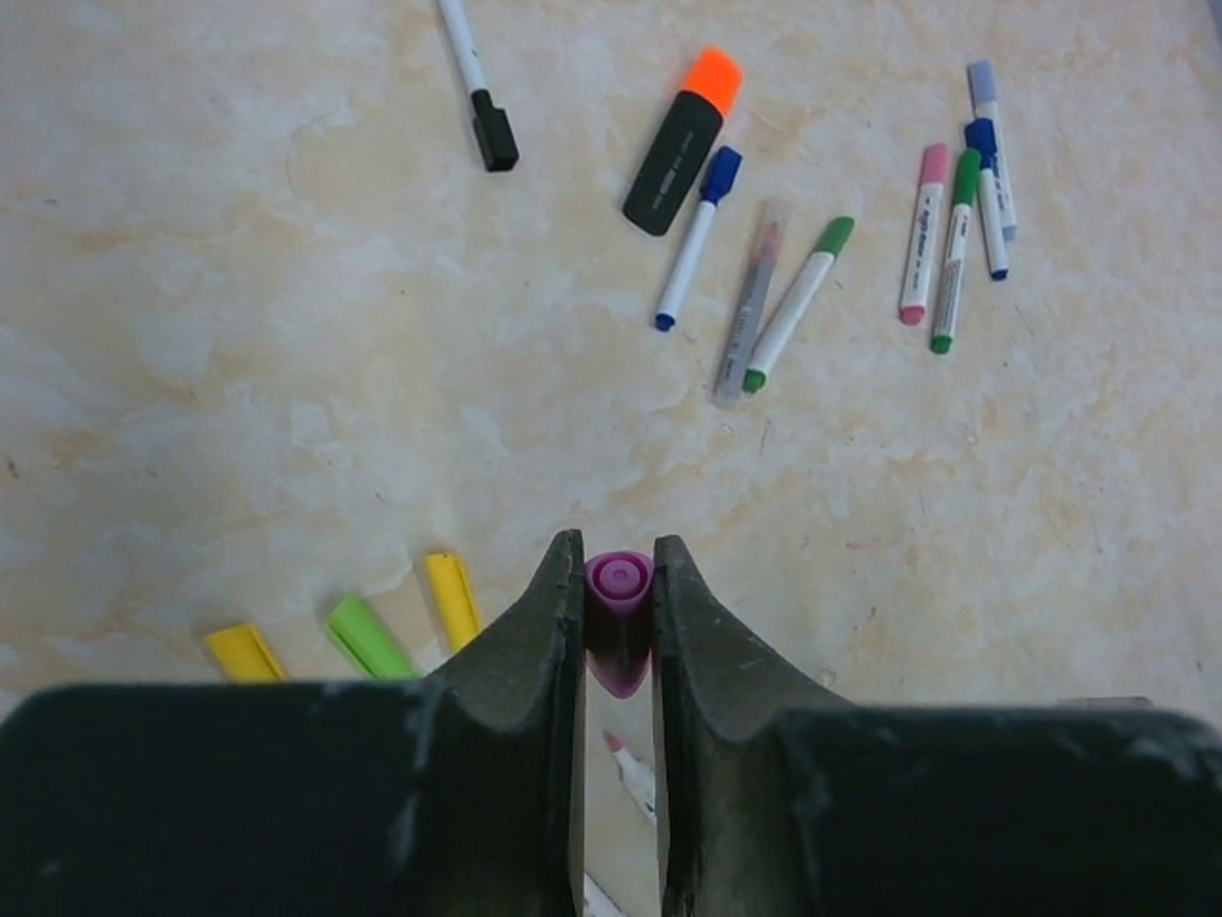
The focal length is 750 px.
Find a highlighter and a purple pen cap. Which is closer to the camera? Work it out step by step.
Highlighter: at (697, 113), depth ≈ 36.0 cm
Purple pen cap: at (617, 577), depth ≈ 12.6 cm
Depths: 12.6 < 36.0
Closer: purple pen cap
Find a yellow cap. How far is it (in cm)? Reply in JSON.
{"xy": [239, 648], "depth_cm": 24.5}
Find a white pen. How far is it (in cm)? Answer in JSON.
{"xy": [969, 163], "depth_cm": 46.2}
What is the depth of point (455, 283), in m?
0.310
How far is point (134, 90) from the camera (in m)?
0.268
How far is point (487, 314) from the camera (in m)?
0.314
